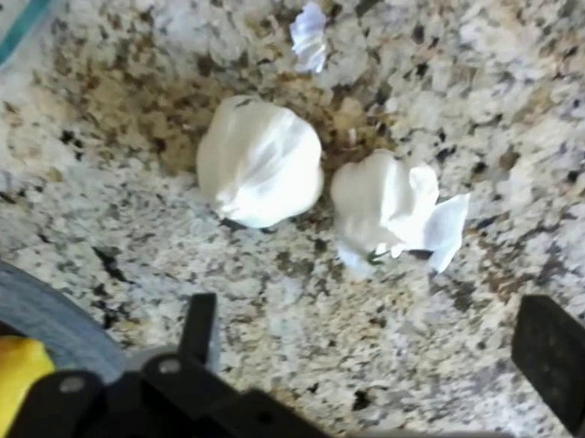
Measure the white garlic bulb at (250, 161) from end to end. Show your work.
Actual size: about 6.0 cm
Edge pixels: (200, 143), (322, 187)
Size in pixels = sqrt((322 - 200)^2 + (187 - 143)^2) = 130 px
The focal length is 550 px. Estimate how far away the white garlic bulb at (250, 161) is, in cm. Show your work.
Distance = focal length * actual size / size in pixels = 550 * 6.0 / 130 = 25.4 cm
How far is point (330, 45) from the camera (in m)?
0.24
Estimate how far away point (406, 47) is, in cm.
24.1
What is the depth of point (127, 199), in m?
0.29
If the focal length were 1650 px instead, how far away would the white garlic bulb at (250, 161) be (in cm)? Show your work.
Distance = focal length * actual size / size in pixels = 1650 * 6.0 / 130 = 76.2 cm
